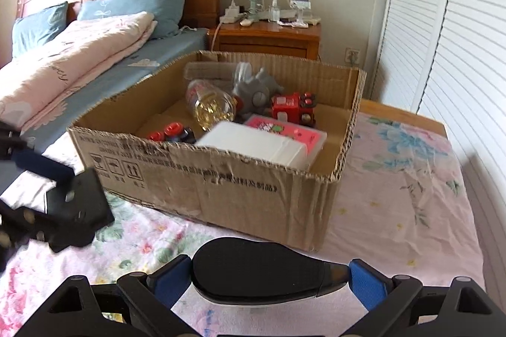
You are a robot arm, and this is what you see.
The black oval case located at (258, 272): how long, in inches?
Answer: Looks like 3.1 in.
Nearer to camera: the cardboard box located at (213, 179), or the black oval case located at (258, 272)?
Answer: Looks like the black oval case.
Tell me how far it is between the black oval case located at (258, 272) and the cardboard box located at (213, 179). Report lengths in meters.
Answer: Estimated: 0.082 m.
